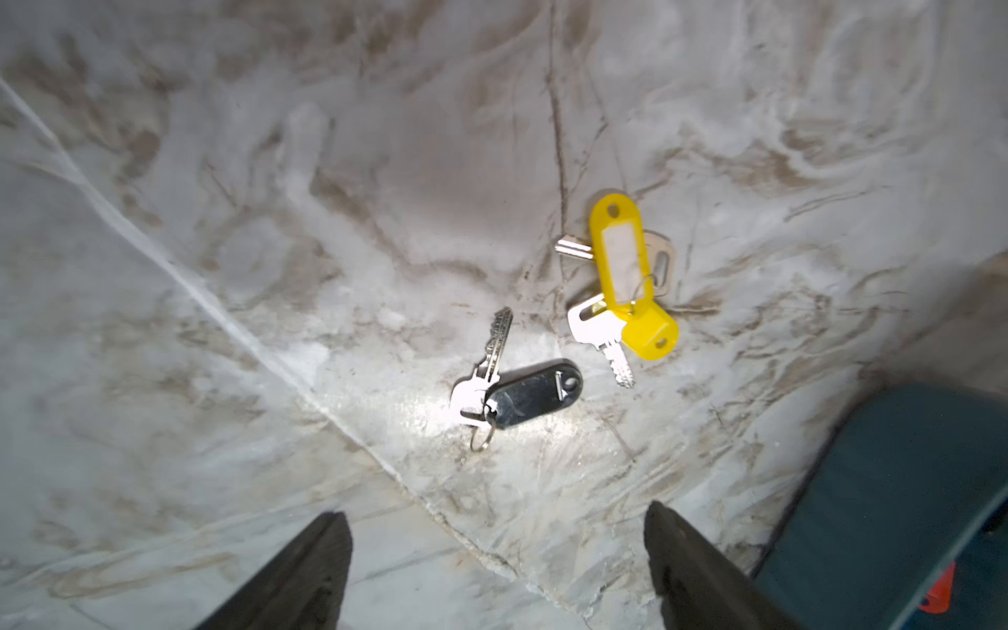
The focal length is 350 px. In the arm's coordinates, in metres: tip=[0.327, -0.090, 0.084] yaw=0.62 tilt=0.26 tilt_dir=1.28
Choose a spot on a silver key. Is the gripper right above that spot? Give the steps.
Silver key: at (596, 329)
Spot straight below the gripper: (467, 394)
Gap right in the picture ≈ 0.060 m
Gap up in the picture ≈ 0.026 m
Picture right, in the arm's axes = (cos(yaw), sin(yaw)) = (cos(0.62), sin(0.62)) = (0.814, 0.581)
Picture up, in the arm's axes = (-sin(yaw), cos(yaw)) = (-0.581, 0.814)
Move = gap right * picture right + gap up * picture up = 0.060 * (0.814, 0.581) + 0.026 * (-0.581, 0.814) = (0.034, 0.056) m
Goal = tip + move = (0.327, -0.090) + (0.034, 0.056) = (0.361, -0.034) m
Distance to move = sqrt(0.034^2 + 0.056^2) = 0.066 m
Lined up (within 0.02 m)? 0.066 >= 0.02, so no
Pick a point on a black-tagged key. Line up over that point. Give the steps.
Black-tagged key: at (537, 395)
Spot straight below the gripper: (467, 394)
Gap right in the picture ≈ 0.033 m
Gap up in the picture ≈ -0.002 m
Picture right, in the arm's axes = (cos(yaw), sin(yaw)) = (cos(0.62), sin(0.62)) = (0.814, 0.581)
Picture up, in the arm's axes = (-sin(yaw), cos(yaw)) = (-0.581, 0.814)
Move = gap right * picture right + gap up * picture up = 0.033 * (0.814, 0.581) + (-0.002) * (-0.581, 0.814) = (0.028, 0.018) m
Goal = tip + move = (0.327, -0.090) + (0.028, 0.018) = (0.355, -0.072) m
Distance to move = sqrt(0.028^2 + 0.018^2) = 0.033 m
Lined up before moving (within 0.02 m)? 0.033 >= 0.02, so no
